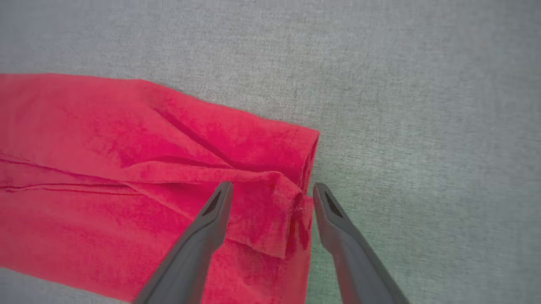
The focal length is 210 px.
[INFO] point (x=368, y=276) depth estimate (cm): 6.1
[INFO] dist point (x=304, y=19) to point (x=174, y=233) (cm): 18.3
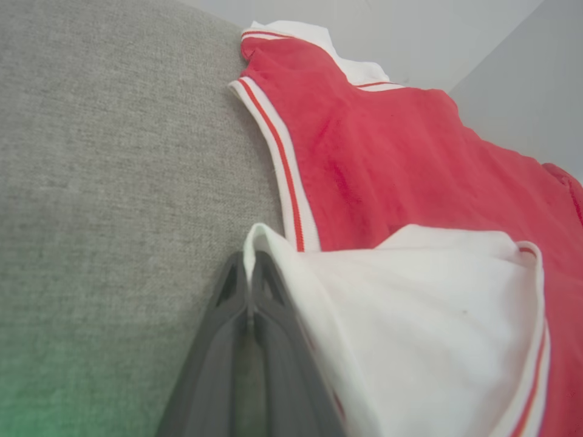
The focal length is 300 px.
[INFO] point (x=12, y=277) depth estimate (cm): 6.7
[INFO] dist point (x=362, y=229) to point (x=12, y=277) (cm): 11.8
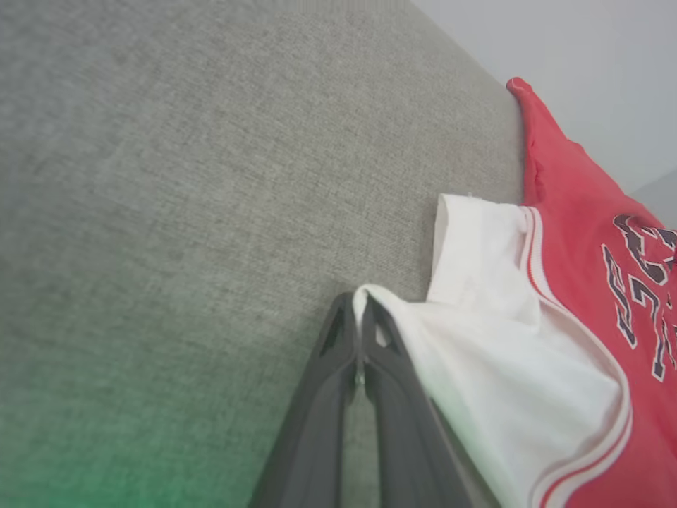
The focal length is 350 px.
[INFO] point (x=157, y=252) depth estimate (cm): 9.2
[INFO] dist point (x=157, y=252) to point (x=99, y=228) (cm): 1.4
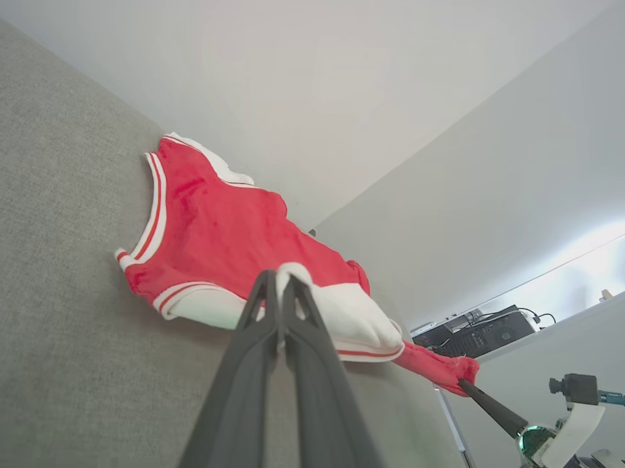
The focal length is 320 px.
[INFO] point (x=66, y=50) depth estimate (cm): 45.0
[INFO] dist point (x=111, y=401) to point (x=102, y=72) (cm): 53.6
